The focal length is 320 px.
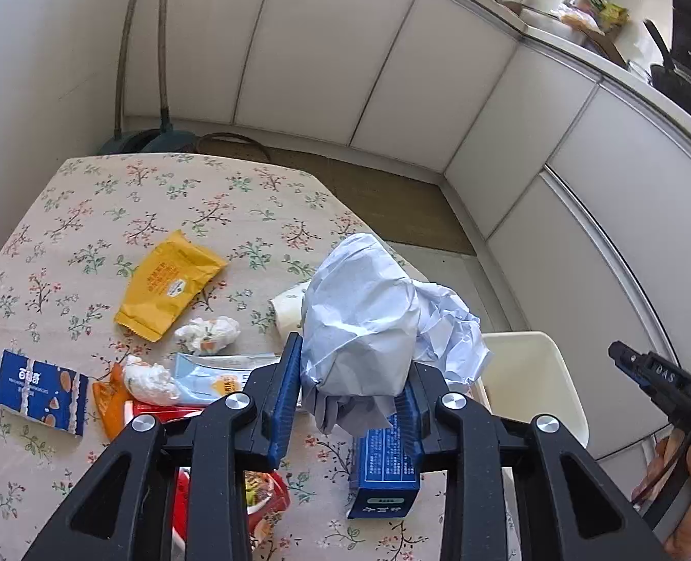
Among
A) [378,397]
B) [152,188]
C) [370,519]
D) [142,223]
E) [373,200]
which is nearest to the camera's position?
[378,397]

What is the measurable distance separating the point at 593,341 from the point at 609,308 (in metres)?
0.086

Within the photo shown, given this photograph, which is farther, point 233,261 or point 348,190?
point 348,190

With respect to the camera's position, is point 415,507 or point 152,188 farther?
point 152,188

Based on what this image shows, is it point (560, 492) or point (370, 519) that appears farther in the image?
point (370, 519)

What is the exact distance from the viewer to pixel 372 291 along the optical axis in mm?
103

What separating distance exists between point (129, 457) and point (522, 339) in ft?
1.708

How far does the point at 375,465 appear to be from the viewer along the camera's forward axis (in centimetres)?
22.3

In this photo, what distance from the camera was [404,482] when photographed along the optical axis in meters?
0.219

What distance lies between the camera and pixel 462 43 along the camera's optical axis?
0.737m

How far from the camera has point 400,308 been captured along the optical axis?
98 millimetres

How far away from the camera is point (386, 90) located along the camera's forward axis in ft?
2.841

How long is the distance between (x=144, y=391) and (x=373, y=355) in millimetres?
178

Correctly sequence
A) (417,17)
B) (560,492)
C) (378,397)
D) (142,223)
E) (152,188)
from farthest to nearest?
(417,17)
(152,188)
(142,223)
(378,397)
(560,492)

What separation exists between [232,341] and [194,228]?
0.156 m

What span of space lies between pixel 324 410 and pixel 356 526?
0.663 feet

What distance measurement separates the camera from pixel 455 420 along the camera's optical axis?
71 millimetres

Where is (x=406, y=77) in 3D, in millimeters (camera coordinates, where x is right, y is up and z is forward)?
(191, 635, 834)

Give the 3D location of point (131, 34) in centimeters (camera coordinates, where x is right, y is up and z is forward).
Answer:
(-62.8, 69.9, 53.7)

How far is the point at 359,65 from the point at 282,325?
851 mm

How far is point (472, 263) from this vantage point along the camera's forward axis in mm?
986

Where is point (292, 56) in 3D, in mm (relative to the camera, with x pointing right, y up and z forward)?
(-154, 641, 735)

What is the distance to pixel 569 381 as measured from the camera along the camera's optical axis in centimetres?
41.3
